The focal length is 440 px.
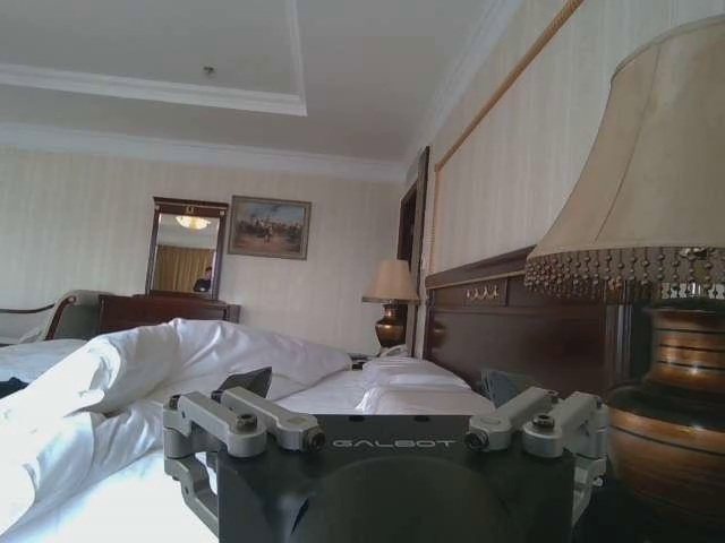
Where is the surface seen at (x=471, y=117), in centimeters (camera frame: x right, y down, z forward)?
(61.1, -84.7, 236.7)

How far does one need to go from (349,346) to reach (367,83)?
244.4cm

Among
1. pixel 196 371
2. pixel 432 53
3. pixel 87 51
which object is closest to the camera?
pixel 196 371

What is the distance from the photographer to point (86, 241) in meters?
4.299

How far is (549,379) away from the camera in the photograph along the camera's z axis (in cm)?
122.7

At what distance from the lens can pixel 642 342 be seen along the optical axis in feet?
2.960

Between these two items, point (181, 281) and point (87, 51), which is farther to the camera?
point (181, 281)

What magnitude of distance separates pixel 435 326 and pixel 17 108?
13.399 feet

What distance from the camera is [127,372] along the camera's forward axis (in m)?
0.951

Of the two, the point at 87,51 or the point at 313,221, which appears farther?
the point at 313,221

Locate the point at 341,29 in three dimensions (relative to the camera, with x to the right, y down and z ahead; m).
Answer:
(-0.090, -1.377, 2.472)

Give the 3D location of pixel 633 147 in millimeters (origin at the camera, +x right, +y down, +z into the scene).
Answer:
(319, -148, 509)

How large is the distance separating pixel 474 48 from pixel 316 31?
883 millimetres

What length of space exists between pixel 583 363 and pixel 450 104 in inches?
87.82

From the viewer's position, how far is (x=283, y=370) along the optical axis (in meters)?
1.693

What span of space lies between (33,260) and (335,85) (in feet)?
11.182

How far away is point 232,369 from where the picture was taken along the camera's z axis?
1424mm

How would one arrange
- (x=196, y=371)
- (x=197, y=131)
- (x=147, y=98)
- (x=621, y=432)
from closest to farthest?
(x=621, y=432) → (x=196, y=371) → (x=147, y=98) → (x=197, y=131)

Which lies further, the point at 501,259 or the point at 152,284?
the point at 152,284

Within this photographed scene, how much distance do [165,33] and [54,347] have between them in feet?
6.665

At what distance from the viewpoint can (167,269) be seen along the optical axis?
4.317m

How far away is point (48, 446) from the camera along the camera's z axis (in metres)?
0.794

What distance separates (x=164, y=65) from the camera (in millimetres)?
3184
